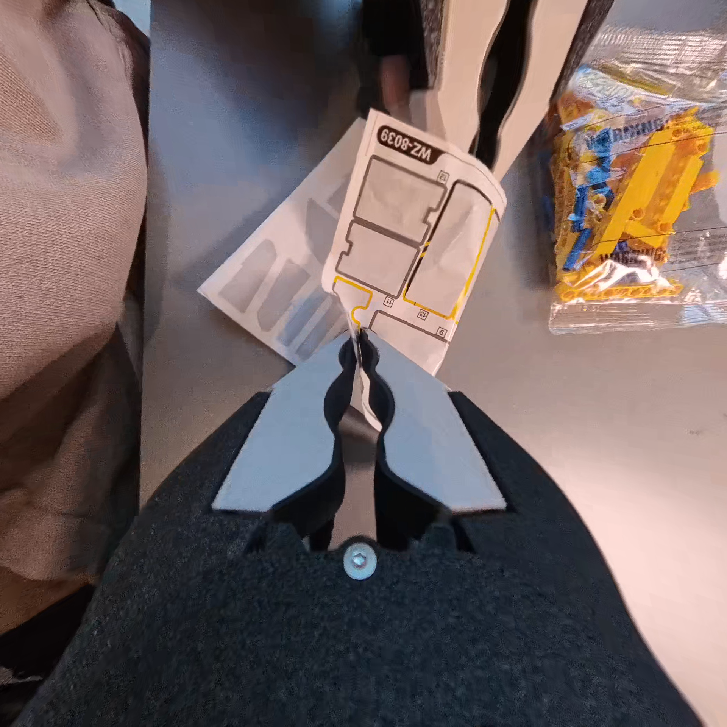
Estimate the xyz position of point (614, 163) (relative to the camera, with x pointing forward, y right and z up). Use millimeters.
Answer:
(160, 132, 105)

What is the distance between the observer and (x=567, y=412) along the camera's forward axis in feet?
0.580

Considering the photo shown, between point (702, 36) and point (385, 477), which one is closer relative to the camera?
point (385, 477)

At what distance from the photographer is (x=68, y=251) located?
0.330ft

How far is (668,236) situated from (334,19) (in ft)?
0.716

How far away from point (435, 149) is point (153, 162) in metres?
0.132

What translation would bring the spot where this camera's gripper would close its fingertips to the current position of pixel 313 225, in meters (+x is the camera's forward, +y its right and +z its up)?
(0.006, -0.026, 0.057)

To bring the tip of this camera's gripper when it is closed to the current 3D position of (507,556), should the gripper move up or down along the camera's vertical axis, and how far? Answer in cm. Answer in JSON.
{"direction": "down", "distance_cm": 5.0}

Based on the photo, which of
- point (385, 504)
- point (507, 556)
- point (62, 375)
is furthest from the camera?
point (62, 375)

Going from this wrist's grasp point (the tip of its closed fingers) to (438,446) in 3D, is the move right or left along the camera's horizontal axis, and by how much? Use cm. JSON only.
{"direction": "right", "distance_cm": 1.9}

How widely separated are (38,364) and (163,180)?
10.1 centimetres

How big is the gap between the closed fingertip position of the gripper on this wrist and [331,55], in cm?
16.0

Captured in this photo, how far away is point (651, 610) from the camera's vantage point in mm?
174

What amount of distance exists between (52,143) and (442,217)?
0.147 m

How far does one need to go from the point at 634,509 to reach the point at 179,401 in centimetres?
25.5

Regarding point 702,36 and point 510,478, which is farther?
point 702,36

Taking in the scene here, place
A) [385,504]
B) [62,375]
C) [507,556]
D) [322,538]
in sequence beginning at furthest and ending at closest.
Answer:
[322,538], [62,375], [385,504], [507,556]

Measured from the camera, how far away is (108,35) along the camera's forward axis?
145 millimetres

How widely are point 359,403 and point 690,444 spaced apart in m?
0.214

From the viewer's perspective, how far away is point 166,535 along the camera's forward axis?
0.059m

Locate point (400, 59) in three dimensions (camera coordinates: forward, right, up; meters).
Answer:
(0.131, 0.016, 0.131)

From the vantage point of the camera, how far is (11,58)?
106 millimetres

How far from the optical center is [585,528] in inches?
2.37

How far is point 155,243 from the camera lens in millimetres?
142

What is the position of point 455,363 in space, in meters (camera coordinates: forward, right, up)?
(0.166, 0.050, 0.000)

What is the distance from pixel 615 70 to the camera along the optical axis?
0.564 feet

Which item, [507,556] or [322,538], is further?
[322,538]
